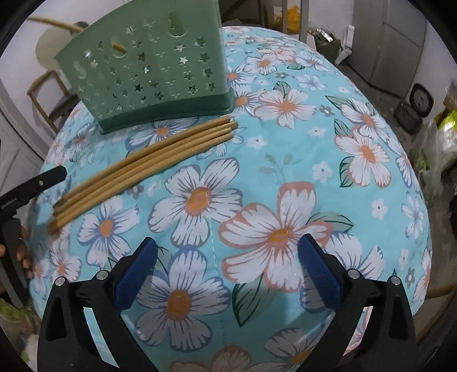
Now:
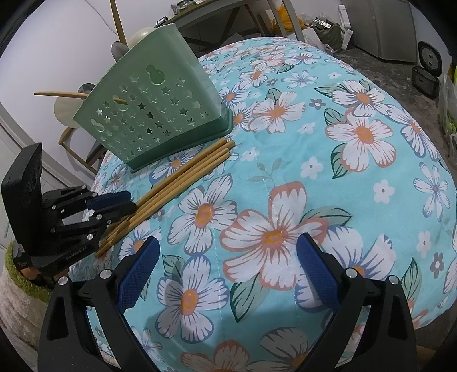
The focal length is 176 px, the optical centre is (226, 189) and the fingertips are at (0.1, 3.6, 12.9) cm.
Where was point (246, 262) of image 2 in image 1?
[248, 261]
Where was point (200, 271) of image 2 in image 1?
[194, 268]
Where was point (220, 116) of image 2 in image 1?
[227, 93]
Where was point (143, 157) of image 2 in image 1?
[121, 118]
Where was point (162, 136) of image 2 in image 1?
[152, 98]
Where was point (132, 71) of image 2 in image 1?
[149, 14]
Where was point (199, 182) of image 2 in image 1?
[192, 160]
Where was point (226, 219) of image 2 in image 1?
[227, 209]
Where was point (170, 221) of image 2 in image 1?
[151, 202]
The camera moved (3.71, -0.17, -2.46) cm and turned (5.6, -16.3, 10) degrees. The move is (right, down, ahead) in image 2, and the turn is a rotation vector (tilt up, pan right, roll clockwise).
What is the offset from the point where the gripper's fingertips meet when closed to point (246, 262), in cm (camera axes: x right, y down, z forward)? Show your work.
In image 1: (248, 261)
Lens distortion: small
Corrected for the turn = (248, 261) rotated by (-5.6, 16.3, -10) degrees = (321, 280)
Disparity in x = 321 - 246 = 75 px
Pixels from centre = 321 - 226 = 95 px
Depth = (focal length * move right - pixels from centre * move ahead) / disparity = (176 * 3.71 - 95 * (-2.46)) / 75 = (652.96 - (-233.7)) / 75 = 886.66 / 75 = 11.8 cm
Right of the camera ≈ 1.4 cm
Down from the camera ≈ 5.2 cm
From the fingertips = (right, down, depth) - fingertips = (1.4, 5.2, 11.8) - (0.1, 3.6, 12.9) = (1.3, 1.6, -1.1) cm
Would the fingertips close on that exact spot? maybe
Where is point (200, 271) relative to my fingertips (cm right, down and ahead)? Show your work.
In image 1: (194, 268)
Lens distortion: small
Corrected for the turn = (194, 268) rotated by (-5.6, 16.3, -10) degrees = (260, 290)
Disparity in x = 260 - 200 = 60 px
Pixels from centre = 260 - 226 = 34 px
Depth = (focal length * move right - pixels from centre * move ahead) / disparity = (176 * 3.71 - 34 * (-2.46)) / 60 = (652.96 - (-83.64)) / 60 = 736.6 / 60 = 12.3 cm
Right of the camera ≈ -1.9 cm
Down from the camera ≈ 6.2 cm
From the fingertips = (right, down, depth) - fingertips = (-1.9, 6.2, 12.3) - (0.1, 3.6, 12.9) = (-2.0, 2.6, -0.6) cm
Would the fingertips close on that exact spot? no
